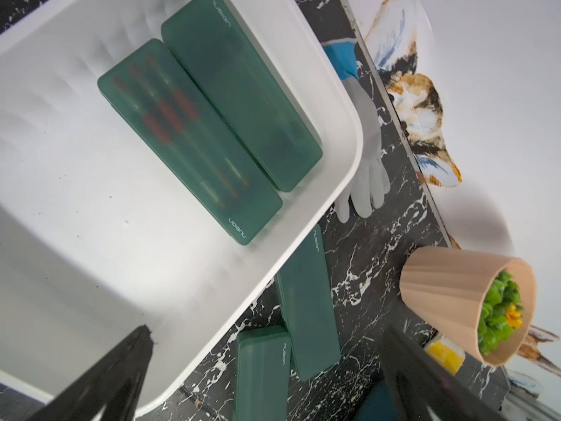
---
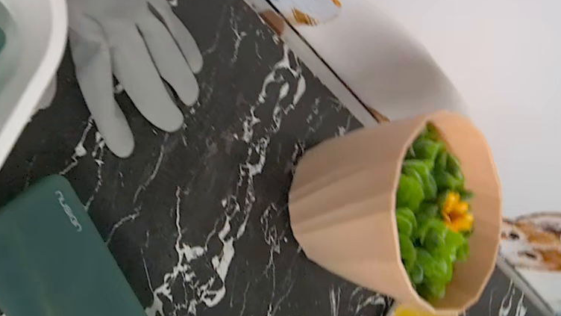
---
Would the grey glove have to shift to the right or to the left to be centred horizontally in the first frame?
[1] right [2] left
2
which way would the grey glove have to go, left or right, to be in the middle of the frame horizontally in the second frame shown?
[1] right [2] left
1
